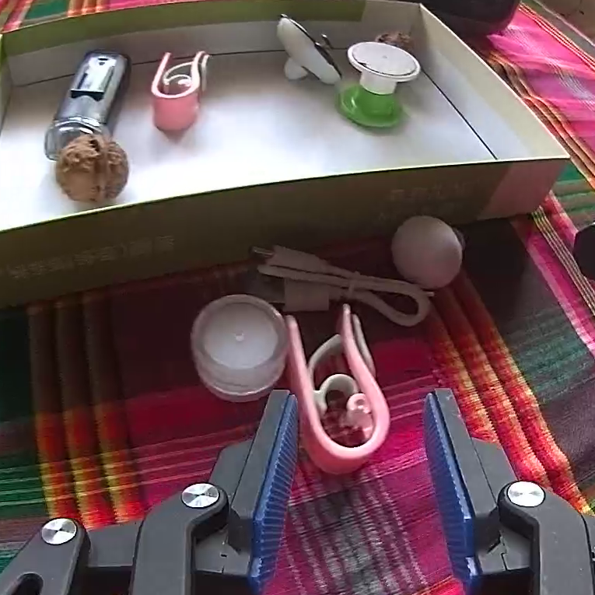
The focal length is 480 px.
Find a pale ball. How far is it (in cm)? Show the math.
Pixel: (427, 251)
Edge pixels: (393, 236), (460, 267)
Apparent size = √((460 - 393)² + (267 - 236)²) = 74 px
Actual size ≈ 2.6 cm
Depth = focal length · actual size / apparent size = 480 · 2.6 / 74 = 16.9 cm
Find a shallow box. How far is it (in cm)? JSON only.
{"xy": [205, 228], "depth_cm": 14.0}
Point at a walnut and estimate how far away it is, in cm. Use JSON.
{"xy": [90, 169], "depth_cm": 14.3}
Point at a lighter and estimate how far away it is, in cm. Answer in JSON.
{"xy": [89, 96], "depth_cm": 16.5}
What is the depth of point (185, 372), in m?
0.137
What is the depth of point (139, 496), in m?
0.112
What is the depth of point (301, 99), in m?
0.225
